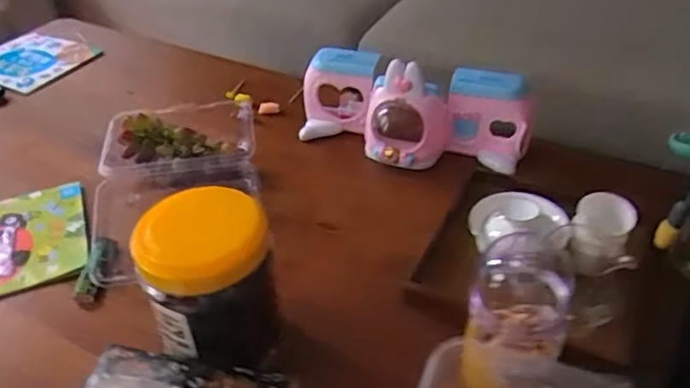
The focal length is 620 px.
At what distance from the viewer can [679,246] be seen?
577 millimetres

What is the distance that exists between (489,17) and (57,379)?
36.00 inches

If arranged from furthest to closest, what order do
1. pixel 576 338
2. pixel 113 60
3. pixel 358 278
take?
pixel 113 60 > pixel 358 278 > pixel 576 338

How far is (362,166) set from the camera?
720 mm

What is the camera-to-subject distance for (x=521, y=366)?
433 mm

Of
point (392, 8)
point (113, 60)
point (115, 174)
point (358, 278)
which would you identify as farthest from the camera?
point (392, 8)

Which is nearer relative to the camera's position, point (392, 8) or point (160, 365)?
point (160, 365)

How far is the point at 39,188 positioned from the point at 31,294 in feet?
0.536

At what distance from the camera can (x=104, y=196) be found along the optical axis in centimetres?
67.1

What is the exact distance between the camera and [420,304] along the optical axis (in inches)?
21.72

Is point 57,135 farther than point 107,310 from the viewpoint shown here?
Yes

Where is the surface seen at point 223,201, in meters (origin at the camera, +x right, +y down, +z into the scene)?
(-0.092, 0.006, 0.475)

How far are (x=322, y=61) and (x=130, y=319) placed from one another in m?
0.351

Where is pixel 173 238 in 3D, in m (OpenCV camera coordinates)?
(-0.121, 0.031, 0.445)

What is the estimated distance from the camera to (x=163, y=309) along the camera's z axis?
45.9 centimetres

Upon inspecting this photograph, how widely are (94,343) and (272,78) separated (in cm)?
43.2

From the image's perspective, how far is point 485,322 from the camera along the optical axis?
45.8 centimetres

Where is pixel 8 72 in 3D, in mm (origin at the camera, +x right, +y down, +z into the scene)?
(-484, -176, 911)

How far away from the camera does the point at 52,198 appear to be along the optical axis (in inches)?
27.75

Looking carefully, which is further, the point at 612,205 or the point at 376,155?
the point at 376,155

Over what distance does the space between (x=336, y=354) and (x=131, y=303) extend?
0.206 m

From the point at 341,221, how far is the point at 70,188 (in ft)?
1.020

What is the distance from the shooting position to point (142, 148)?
0.713m
